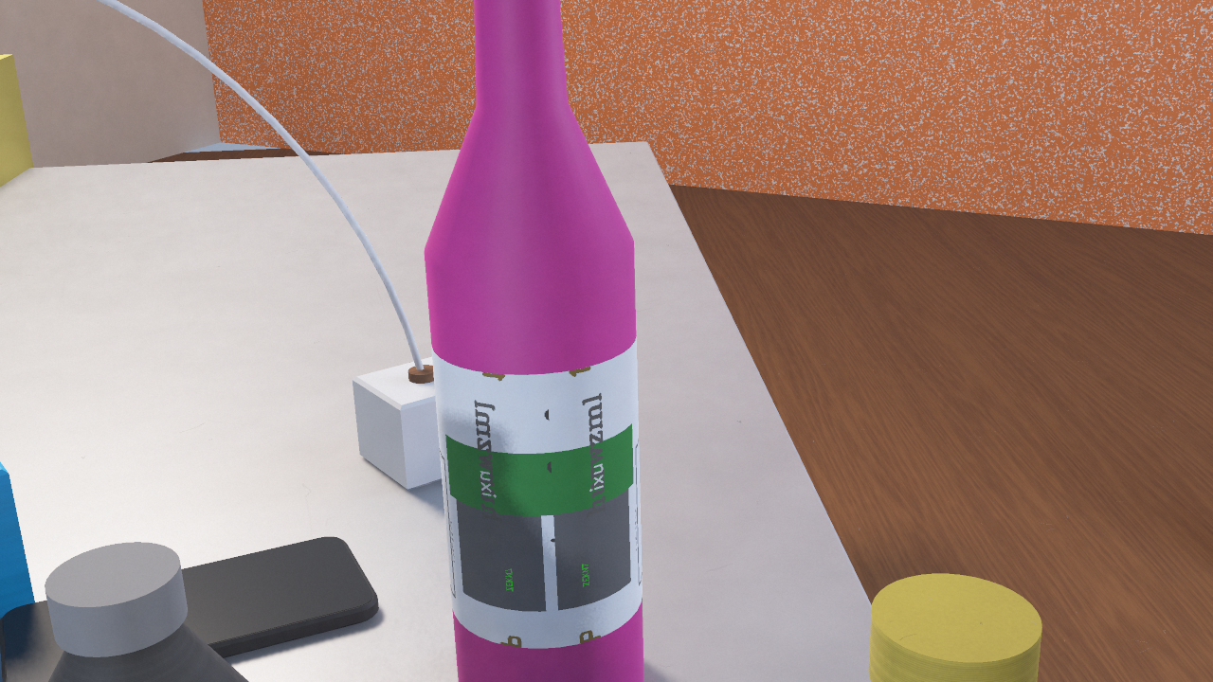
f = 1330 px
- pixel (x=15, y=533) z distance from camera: 60 centimeters
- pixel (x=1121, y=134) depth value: 328 centimeters
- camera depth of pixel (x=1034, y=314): 275 centimeters
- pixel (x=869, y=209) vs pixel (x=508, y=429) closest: pixel (x=508, y=429)
